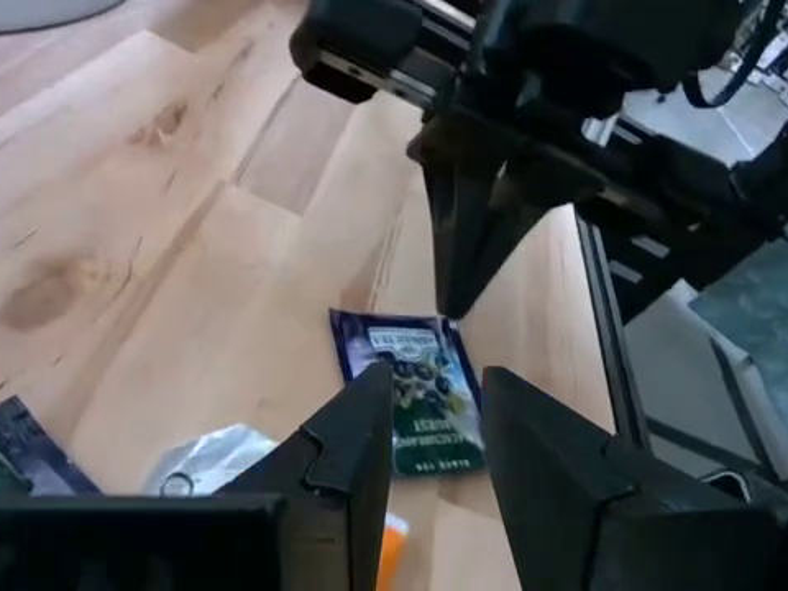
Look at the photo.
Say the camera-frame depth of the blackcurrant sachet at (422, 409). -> About 8.5 inches.
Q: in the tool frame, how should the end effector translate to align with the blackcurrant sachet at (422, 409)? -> 0.0 inches left / 2.4 inches down.
